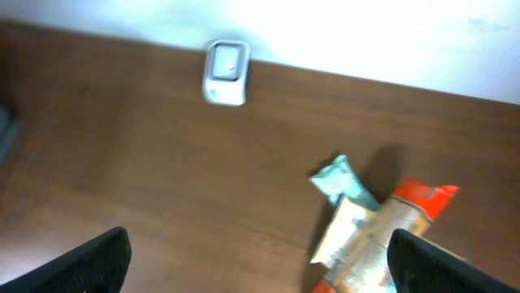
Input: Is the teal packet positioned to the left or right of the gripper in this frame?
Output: right
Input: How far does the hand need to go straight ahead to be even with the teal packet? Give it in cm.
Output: around 37 cm
